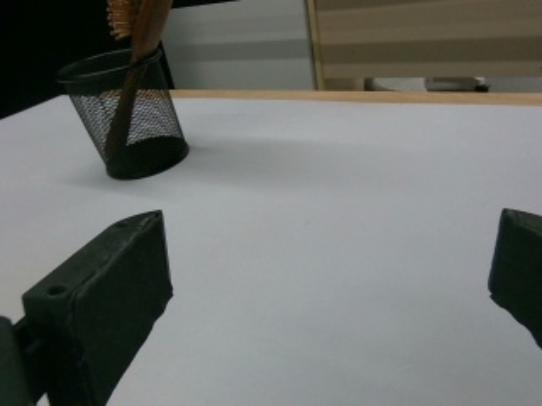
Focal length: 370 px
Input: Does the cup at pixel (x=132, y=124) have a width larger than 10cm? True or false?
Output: false
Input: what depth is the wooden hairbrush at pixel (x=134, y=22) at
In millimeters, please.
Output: 283
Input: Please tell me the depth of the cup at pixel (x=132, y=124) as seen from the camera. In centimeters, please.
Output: 31.3
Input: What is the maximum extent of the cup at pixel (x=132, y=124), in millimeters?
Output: 126
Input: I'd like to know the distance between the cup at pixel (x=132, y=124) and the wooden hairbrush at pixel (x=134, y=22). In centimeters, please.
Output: 8.0
